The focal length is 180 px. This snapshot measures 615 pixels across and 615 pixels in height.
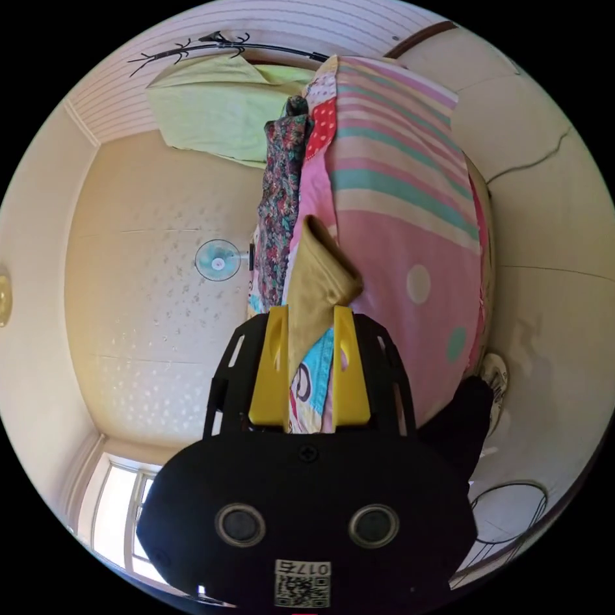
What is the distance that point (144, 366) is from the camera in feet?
4.94

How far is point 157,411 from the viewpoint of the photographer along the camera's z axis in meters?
1.60

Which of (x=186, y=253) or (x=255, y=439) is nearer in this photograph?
(x=255, y=439)

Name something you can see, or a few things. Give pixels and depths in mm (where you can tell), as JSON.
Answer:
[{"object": "bedspread", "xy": [398, 222]}, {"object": "floral cloth", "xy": [279, 203]}, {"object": "fan", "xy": [217, 259], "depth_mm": 1341}]

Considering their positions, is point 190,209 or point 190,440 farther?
point 190,440

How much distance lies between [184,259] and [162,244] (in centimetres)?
27.7

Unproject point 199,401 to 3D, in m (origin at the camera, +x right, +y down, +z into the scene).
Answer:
(-1.312, 1.128, 1.798)

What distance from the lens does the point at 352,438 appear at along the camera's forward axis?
47mm

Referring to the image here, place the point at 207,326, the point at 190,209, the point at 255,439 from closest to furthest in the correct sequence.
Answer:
the point at 255,439 → the point at 190,209 → the point at 207,326

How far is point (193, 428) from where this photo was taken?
181.4 centimetres

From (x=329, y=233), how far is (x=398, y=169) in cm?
13.1

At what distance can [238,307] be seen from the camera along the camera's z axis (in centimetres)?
181.5

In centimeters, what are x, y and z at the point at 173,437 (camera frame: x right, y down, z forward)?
(-187.6, 181.1, 172.7)

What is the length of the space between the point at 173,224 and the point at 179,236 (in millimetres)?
129

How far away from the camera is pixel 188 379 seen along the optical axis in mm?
1722

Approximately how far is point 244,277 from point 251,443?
6.131ft

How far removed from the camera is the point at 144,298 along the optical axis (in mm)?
1430

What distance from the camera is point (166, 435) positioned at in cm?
168.1
